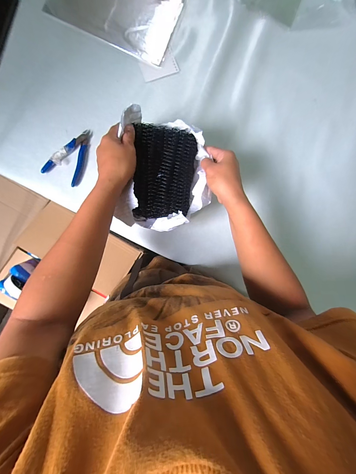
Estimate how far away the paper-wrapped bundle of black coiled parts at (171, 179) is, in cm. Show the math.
Edges: (137, 104), (137, 225)
Real span across the view ~ 21.1 cm
Apparent span = 225 - 104 = 121 px
Focal length ~ 210 px
Depth = focal length * real span / apparent span = 210 * 21.1 / 121 = 36.6 cm
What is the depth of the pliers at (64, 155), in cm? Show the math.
Edges: (92, 135), (71, 182)
Real span across the view ~ 10.8 cm
Apparent span = sqrt((92 - 71)**2 + (182 - 135)**2) = 51 px
Depth = focal length * real span / apparent span = 210 * 10.8 / 51 = 44.5 cm
